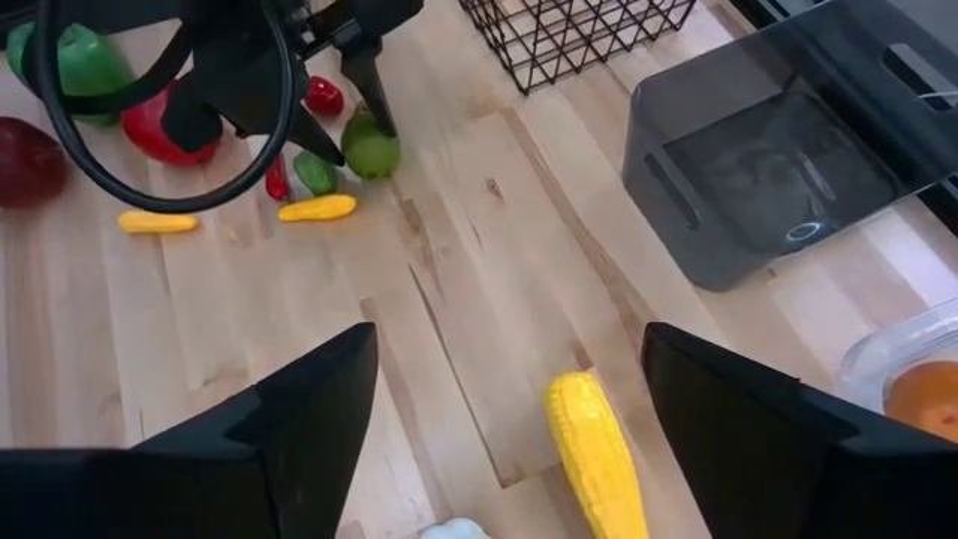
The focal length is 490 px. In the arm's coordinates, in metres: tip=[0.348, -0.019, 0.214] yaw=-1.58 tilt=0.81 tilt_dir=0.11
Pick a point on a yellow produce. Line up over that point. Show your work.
Yellow produce: at (595, 452)
Where the gripper would land: (535, 444)
Gap right in the image ≈ 0.033 m
Gap up in the image ≈ -0.008 m
Image right, in the arm's axes = (cos(yaw), sin(yaw)) = (cos(-1.58), sin(-1.58)) = (-0.009, -1.000)
Image up, in the arm's axes = (-sin(yaw), cos(yaw)) = (1.000, -0.009)
Move = gap right × image right + gap up × image up = 0.033 × (-0.009, -1.000) + (-0.008) × (1.000, -0.009) = (-0.008, -0.033) m
Target = tip + move = (0.348, -0.019) + (-0.008, -0.033) = (0.340, -0.052) m
Distance to move = √((-0.008)² + (-0.033)²) = 0.034 m
Lined up already (within 0.02 m)? 0.034 ≥ 0.02, so no
